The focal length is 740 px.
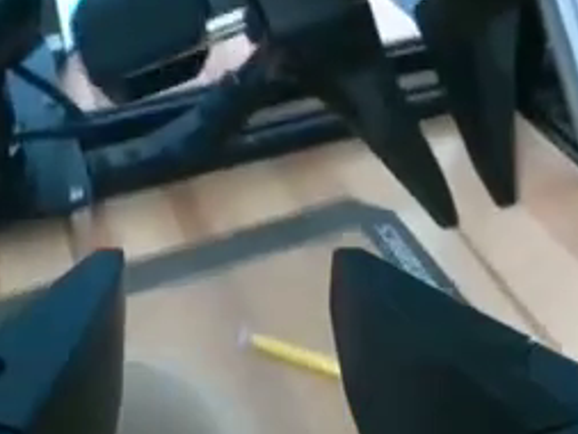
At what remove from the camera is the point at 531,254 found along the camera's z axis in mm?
440

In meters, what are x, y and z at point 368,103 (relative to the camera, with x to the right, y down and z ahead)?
(0.024, -0.035, 0.235)

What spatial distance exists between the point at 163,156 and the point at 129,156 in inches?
0.86

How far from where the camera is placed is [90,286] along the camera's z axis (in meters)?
0.089

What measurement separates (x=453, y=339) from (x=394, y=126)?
0.164 m

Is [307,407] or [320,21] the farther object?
[307,407]

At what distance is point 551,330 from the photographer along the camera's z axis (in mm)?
402

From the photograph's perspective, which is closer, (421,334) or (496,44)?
(421,334)

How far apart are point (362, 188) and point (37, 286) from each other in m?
0.207

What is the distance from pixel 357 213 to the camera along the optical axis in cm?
45.9

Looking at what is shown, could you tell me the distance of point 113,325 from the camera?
90 millimetres

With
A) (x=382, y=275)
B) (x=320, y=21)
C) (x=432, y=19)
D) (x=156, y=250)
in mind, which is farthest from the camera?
(x=156, y=250)

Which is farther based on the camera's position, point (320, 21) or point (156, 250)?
point (156, 250)

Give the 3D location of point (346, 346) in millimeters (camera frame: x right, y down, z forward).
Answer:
(7, 17, 103)

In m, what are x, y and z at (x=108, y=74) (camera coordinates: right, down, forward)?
(-0.056, -0.044, 0.223)

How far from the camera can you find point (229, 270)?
1.389 feet

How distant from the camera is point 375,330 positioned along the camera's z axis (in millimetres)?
93

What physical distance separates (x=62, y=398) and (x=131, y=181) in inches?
15.97

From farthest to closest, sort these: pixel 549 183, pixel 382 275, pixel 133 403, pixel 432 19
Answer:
pixel 549 183 → pixel 133 403 → pixel 432 19 → pixel 382 275

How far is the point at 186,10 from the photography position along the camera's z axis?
21.7 cm

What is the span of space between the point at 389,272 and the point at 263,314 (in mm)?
307

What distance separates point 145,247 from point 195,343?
77 millimetres

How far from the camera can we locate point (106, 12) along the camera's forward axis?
216mm
